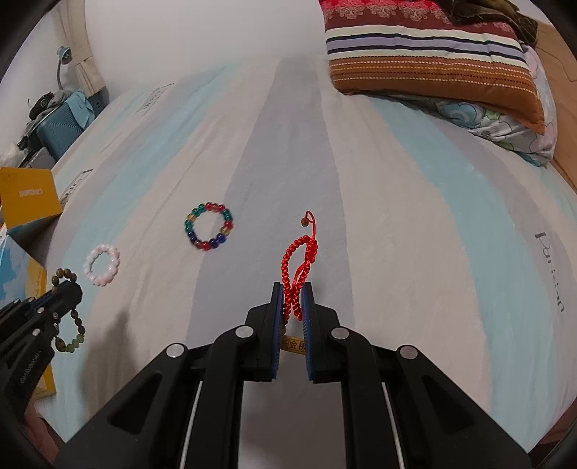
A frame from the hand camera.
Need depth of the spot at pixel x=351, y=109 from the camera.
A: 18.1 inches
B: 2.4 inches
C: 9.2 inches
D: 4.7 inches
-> A
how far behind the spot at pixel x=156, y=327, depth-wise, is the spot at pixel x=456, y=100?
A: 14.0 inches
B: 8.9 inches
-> B
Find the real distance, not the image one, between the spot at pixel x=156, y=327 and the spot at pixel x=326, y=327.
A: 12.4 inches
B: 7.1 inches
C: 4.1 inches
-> B
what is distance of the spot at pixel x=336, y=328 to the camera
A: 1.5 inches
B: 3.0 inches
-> B
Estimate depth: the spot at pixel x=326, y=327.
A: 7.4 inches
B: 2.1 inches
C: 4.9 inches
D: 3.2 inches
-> D
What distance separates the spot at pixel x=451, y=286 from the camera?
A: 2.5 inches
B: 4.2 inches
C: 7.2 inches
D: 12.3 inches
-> C
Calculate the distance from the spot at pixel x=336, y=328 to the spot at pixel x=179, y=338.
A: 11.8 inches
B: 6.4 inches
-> B
